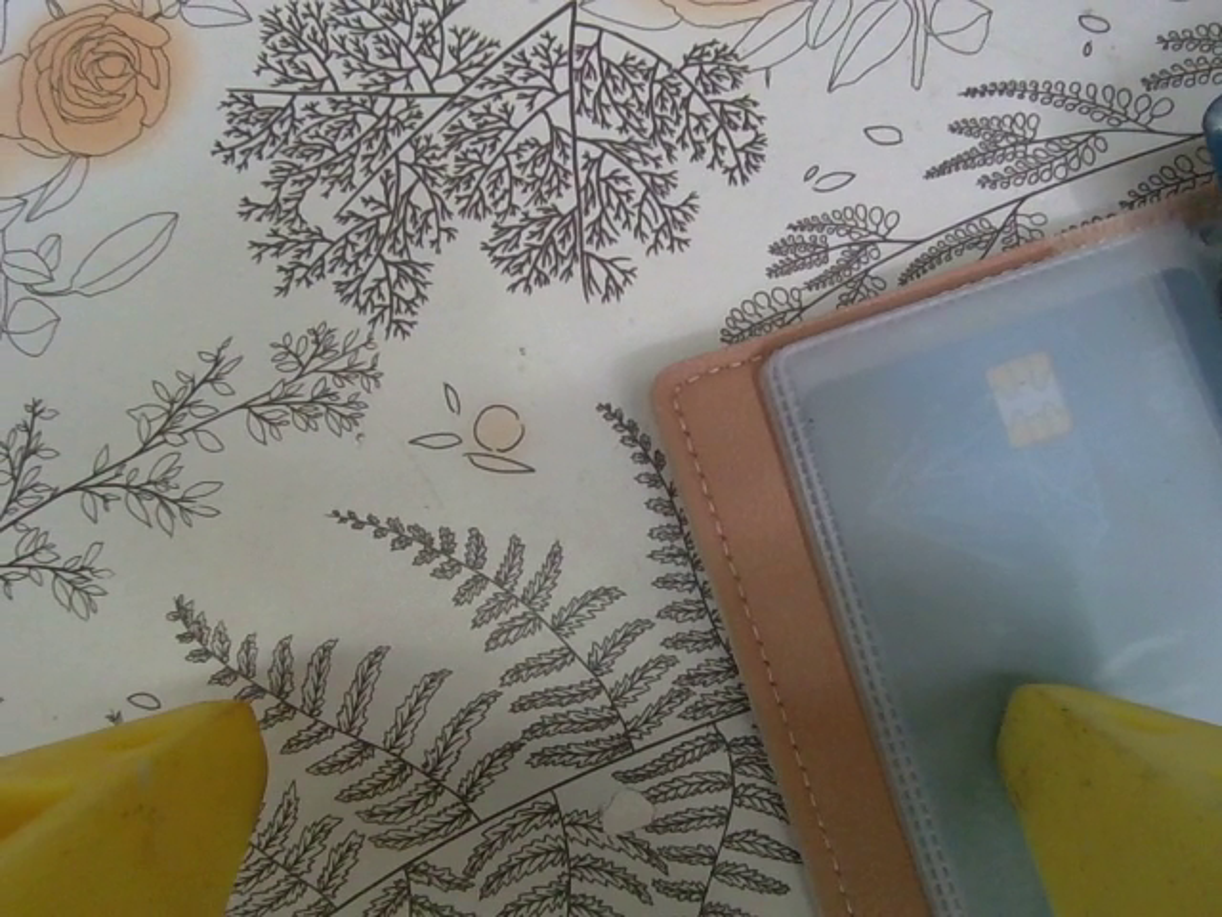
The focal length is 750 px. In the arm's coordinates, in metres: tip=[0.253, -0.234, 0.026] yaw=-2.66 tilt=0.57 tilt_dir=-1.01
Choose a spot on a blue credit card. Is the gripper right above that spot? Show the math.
Blue credit card: pixel (1003, 444)
Spot straight below the gripper: (636, 710)
Gap right in the picture: about 0.051 m
Gap up in the picture: about 0.037 m
Picture right, in the arm's axes = (cos(yaw), sin(yaw)) = (cos(-2.66), sin(-2.66)) = (-0.886, -0.463)
Picture up, in the arm's axes = (-sin(yaw), cos(yaw)) = (0.463, -0.886)
Move = gap right * picture right + gap up * picture up = 0.051 * (-0.886, -0.463) + 0.037 * (0.463, -0.886) = (-0.028, -0.056) m
New position = tip + move = (0.253, -0.234) + (-0.028, -0.056) = (0.225, -0.290) m
Length of the move = sqrt((-0.028)^2 + (-0.056)^2) = 0.063 m
Lined up (within 0.02 m)? 0.063 >= 0.02, so no
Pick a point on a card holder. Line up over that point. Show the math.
Card holder: pixel (875, 812)
Spot straight below the gripper: (636, 710)
Gap right in the picture: about 0.032 m
Gap up in the picture: about -0.014 m
Picture right, in the arm's axes = (cos(yaw), sin(yaw)) = (cos(-2.66), sin(-2.66)) = (-0.886, -0.463)
Picture up, in the arm's axes = (-sin(yaw), cos(yaw)) = (0.463, -0.886)
Move = gap right * picture right + gap up * picture up = 0.032 * (-0.886, -0.463) + (-0.014) * (0.463, -0.886) = (-0.035, -0.002) m
New position = tip + move = (0.253, -0.234) + (-0.035, -0.002) = (0.218, -0.236) m
Length of the move = sqrt((-0.035)^2 + (-0.002)^2) = 0.035 m
Lined up to begin with (within 0.02 m)? 0.035 >= 0.02, so no
